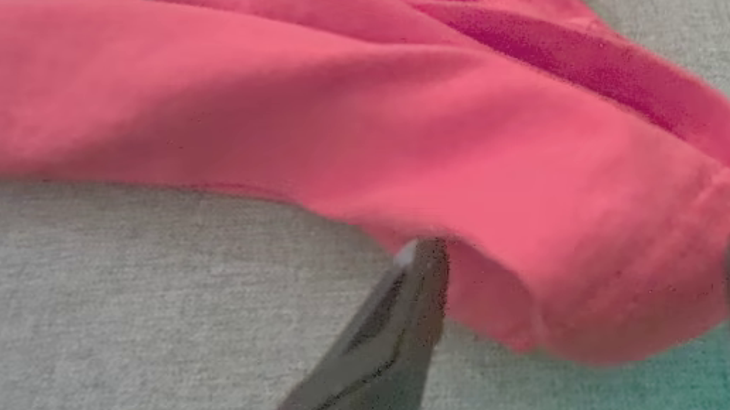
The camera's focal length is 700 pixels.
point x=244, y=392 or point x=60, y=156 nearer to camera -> point x=244, y=392
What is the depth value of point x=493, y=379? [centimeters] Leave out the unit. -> 13.4
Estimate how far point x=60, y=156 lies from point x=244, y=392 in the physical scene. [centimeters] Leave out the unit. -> 6.8
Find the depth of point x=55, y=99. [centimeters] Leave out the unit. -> 17.3
